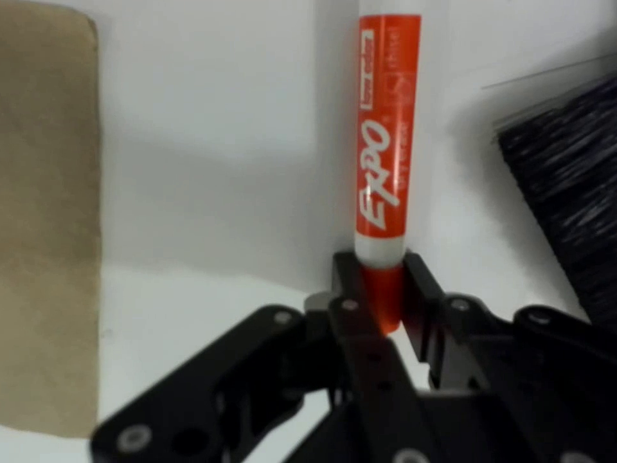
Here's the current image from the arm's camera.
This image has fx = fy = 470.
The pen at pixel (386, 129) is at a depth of 14 cm.
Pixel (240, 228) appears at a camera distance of 17 cm.
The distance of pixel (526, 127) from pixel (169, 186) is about 11 cm.
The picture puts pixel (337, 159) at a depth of 16 cm.
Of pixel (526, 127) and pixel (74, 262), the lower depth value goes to pixel (526, 127).
